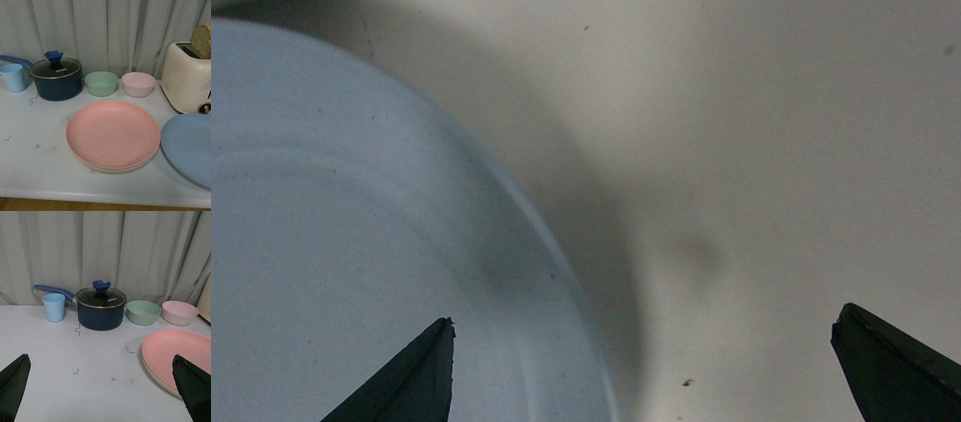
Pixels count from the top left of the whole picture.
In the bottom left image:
### Distance from the jaw tips to the dark lidded pot at column 100, row 310 along the approach axis, in centimeters? Number only.
39.4

### Whether the dark lidded pot at column 100, row 310 is to the gripper's right.
Yes

